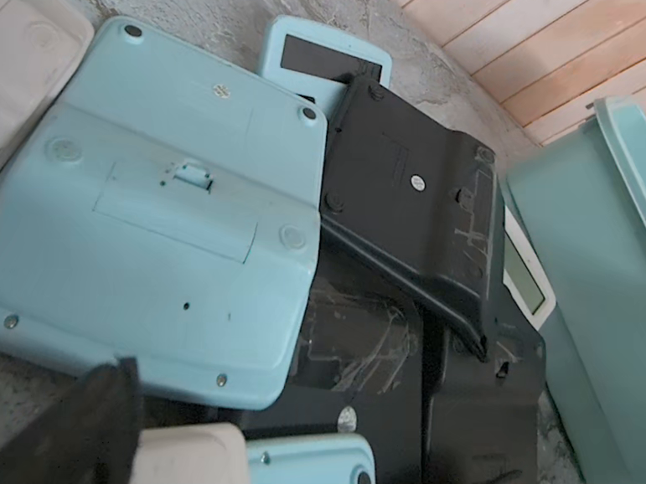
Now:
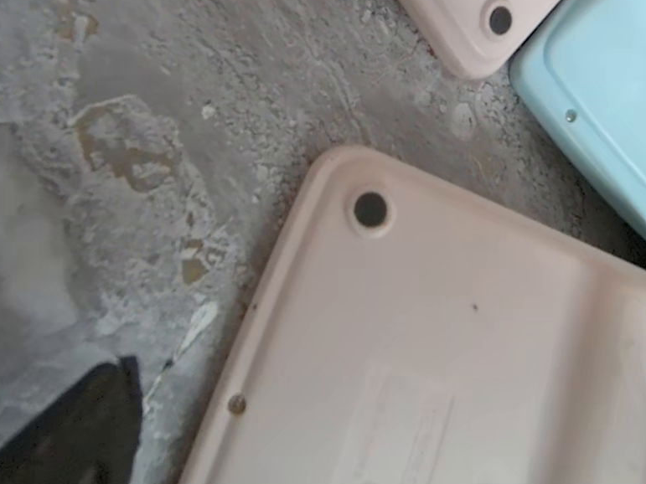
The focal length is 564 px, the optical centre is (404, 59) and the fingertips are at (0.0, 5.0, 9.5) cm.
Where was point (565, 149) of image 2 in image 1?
[23, 356]
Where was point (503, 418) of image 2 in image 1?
out of view
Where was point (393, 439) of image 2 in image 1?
out of view
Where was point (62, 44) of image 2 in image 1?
out of view
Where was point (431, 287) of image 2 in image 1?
out of view
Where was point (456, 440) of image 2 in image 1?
out of view
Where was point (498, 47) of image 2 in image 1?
out of view
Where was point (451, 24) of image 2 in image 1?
out of view
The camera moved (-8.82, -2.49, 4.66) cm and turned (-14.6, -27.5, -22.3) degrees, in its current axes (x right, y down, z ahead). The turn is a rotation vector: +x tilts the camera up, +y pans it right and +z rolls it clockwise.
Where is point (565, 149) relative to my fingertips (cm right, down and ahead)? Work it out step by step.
Same point in image 1: (23, 356)
Lens distortion: small
Corrected for the turn = (23, 356) rotated by (14.6, 27.5, 22.3) degrees = (309, 77)
Shift in x = 309 - 565 = -256 px
Pixels from centre = 309 - 404 = -95 px
Depth = (focal length * move right - pixels from centre * move ahead) / shift = (564 * (-8.82) - (-95) * 4.66) / (-256) = (-4974.48 - (-442.7)) / (-256) = -4531.78 / (-256) = 17.7 cm
Right of the camera = (x - centre x) * depth / focal length = (565 - 404) * 17.7 / 564 = 5.1 cm
Down from the camera = (y - centre y) * depth / focal length = (149 - 59) * 17.7 / 564 = 2.8 cm
From the fingertips = (right, down, depth) - fingertips = (5.1, 2.8, 17.7) - (0.0, 5.0, 9.5) = (5.1, -2.2, 8.2) cm
Between the fingers? no
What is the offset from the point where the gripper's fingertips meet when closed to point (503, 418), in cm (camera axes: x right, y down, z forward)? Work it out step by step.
Same point in image 1: out of view, so can't triangulate
Depth by eye ~ 12.8 cm
Right of the camera ~ 2.3 cm
Down from the camera ~ 7.6 cm
From the fingertips = (right, down, depth) - fingertips = (2.3, 7.6, 12.8) - (0.0, 5.0, 9.5) = (2.3, 2.6, 3.3) cm
Between the fingers? no
